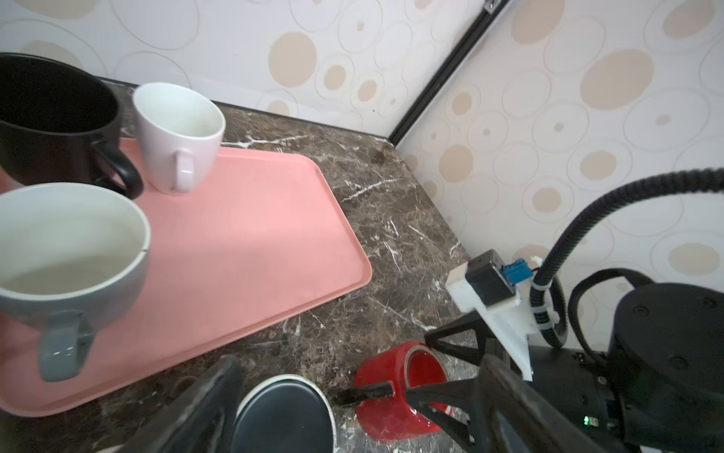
For the jaws to point directly at the inverted black mug @ x=286, y=412, the camera frame direction is down.
The remaining forward travel before the fingers are even with the inverted black mug @ x=286, y=412 is 1.7 inches.
The left/right gap between the gripper fingers and the inverted black mug @ x=286, y=412 measures 2.0 inches left.
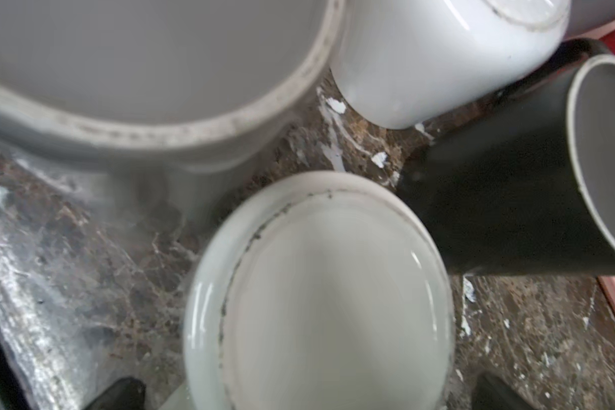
For the jaws to point directly at the upright black mug @ x=555, y=162, the camera frame direction is up.
The remaining forward travel before the fingers are even with the upright black mug @ x=555, y=162 is 1.9 inches.
The left/right gap between the gripper fingers and the upright black mug @ x=555, y=162 measures 3.3 inches right.
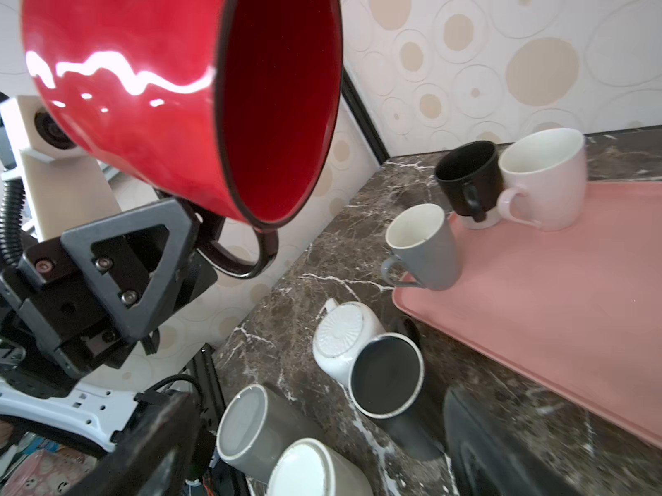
The remaining forward travel before the fingers are even with the grey mug @ x=424, y=244 is 9.7 inches.
The left/right gap between the gripper fingers and the grey mug @ x=424, y=244 measures 5.0 inches right.
